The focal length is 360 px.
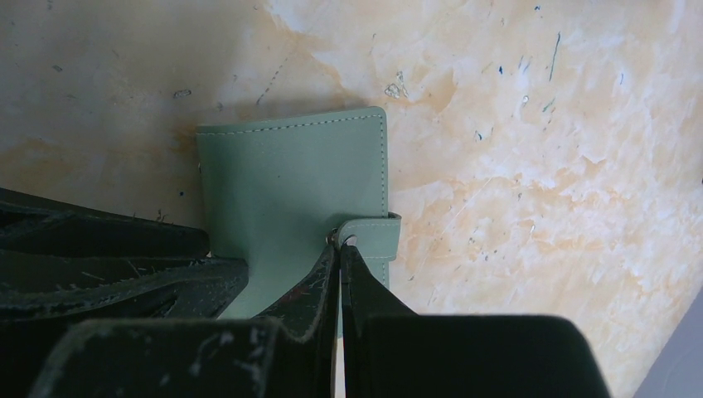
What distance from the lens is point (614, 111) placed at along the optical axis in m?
0.232

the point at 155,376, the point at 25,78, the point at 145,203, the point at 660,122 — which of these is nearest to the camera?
the point at 155,376

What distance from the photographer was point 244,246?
0.143m

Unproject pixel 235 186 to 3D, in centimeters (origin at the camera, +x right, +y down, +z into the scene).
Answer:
(-4.4, -0.5, 13.5)

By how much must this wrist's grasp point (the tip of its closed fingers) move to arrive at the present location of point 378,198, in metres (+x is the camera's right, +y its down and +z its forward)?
(0.016, -0.022, 0.008)

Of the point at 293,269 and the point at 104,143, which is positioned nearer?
the point at 104,143

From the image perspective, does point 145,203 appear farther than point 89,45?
Yes

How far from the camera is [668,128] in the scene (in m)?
0.265

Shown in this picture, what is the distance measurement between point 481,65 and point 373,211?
9.2 cm

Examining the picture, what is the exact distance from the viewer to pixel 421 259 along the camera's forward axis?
199mm

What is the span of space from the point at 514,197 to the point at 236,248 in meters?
0.163

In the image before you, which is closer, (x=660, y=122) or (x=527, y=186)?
(x=527, y=186)

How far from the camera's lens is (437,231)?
0.198m

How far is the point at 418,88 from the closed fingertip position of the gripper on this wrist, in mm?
82

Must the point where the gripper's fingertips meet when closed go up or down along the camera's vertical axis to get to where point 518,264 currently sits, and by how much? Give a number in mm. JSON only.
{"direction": "down", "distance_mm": 22}

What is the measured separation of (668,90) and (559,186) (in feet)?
0.375

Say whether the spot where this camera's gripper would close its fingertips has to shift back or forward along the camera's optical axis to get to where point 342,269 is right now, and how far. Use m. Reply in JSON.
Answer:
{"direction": "back", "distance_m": 0.034}

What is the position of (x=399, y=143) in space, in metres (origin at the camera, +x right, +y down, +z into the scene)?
(0.022, -0.027, 0.170)

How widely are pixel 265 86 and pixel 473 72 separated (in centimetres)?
10.3

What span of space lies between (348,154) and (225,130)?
1.90 inches

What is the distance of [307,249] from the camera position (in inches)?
6.07

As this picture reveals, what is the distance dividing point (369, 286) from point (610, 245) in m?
0.271

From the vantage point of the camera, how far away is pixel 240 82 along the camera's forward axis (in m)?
0.133

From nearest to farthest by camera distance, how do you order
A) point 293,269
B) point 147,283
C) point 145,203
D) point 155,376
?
point 155,376, point 147,283, point 145,203, point 293,269

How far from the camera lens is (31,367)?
0.206 feet

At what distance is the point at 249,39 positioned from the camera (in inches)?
5.10

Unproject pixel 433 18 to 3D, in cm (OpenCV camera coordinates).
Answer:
(3.6, -8.1, 15.8)
